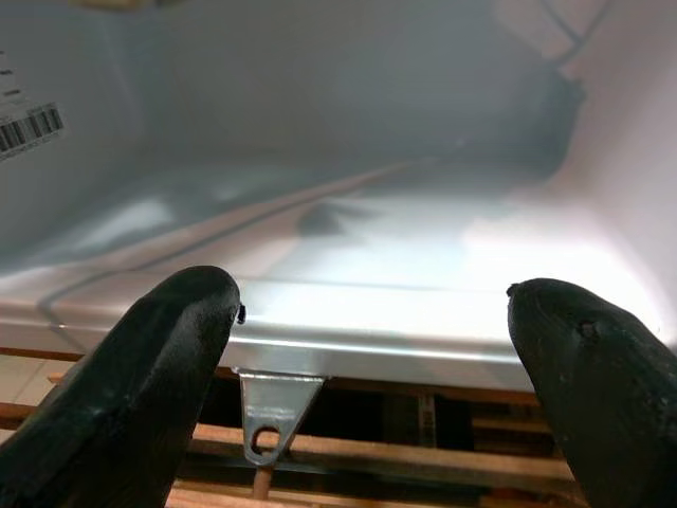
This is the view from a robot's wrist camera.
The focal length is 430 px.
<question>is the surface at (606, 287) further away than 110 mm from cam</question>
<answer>yes</answer>
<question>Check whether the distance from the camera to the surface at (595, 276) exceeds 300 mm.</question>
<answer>no</answer>
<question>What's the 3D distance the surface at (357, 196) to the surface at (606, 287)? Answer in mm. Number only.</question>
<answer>153</answer>
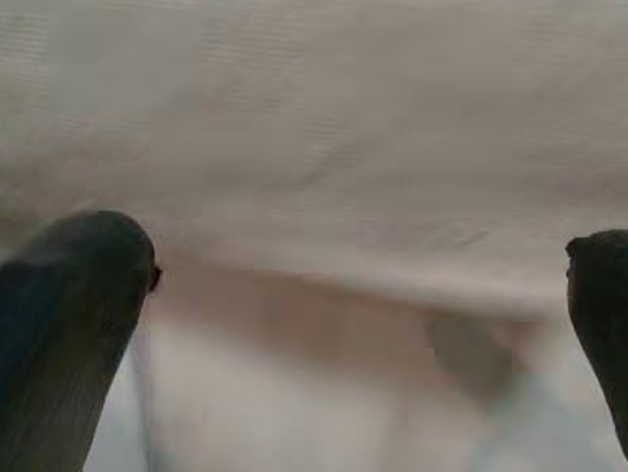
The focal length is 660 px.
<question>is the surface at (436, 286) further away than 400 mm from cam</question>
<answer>no</answer>
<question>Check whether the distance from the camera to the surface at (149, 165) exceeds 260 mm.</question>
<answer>no</answer>
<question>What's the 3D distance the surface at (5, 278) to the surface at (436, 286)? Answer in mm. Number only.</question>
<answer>117</answer>
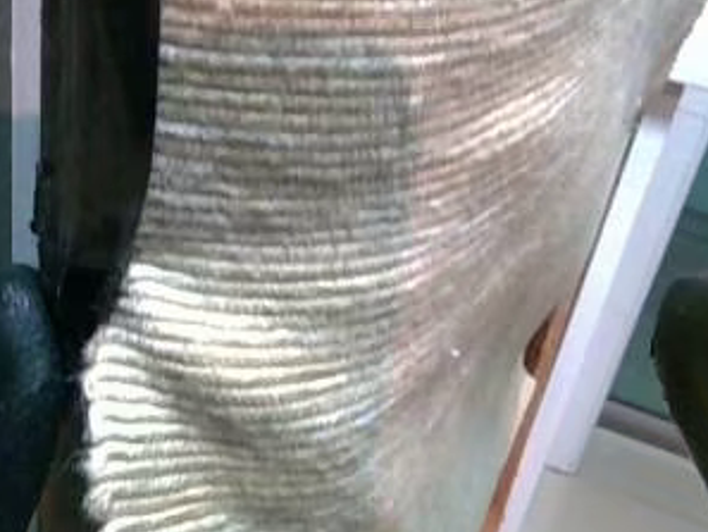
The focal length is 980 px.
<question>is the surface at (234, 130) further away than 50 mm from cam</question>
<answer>yes</answer>
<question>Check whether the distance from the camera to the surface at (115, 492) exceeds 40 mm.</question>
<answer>yes</answer>
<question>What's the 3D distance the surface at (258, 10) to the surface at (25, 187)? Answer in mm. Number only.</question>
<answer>42</answer>
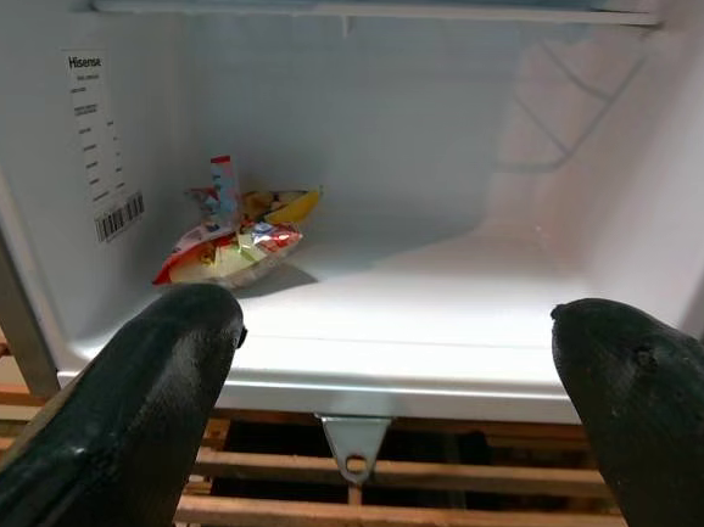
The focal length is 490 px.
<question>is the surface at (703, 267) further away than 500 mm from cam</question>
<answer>no</answer>
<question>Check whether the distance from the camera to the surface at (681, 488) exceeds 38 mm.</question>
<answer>yes</answer>
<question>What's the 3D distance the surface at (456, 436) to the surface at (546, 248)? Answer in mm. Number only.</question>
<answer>197</answer>
